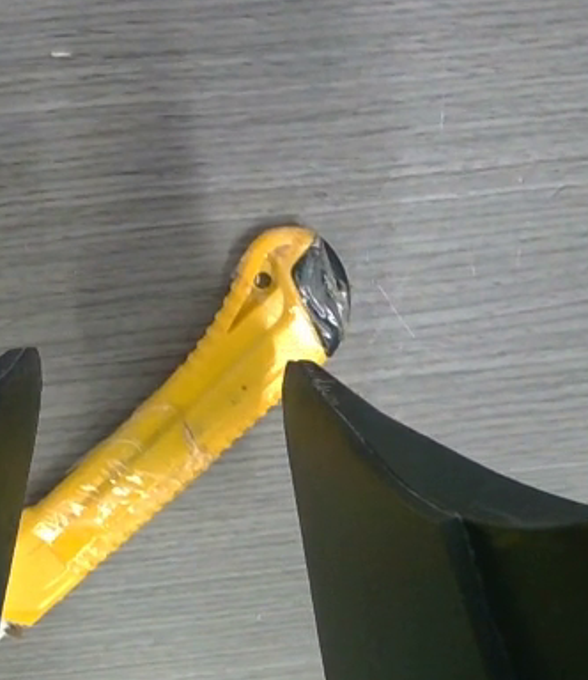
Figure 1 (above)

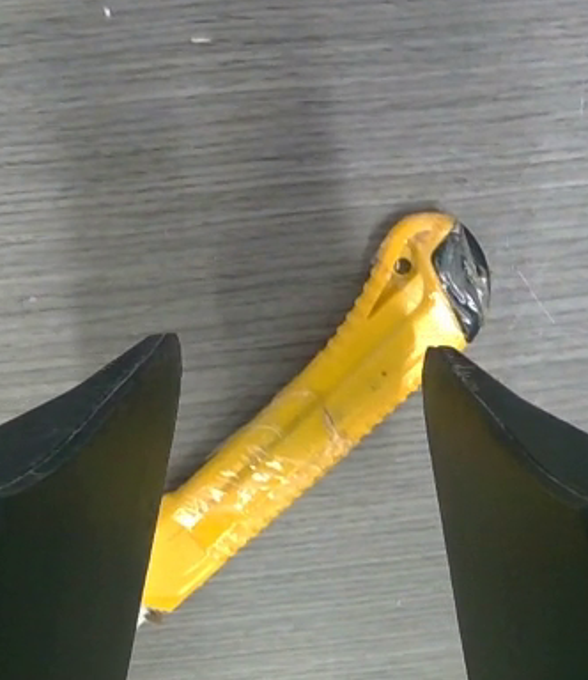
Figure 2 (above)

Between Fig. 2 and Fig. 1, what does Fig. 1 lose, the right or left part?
left

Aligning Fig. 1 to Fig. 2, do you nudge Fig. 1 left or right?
right

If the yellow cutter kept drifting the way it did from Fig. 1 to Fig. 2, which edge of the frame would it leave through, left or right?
right

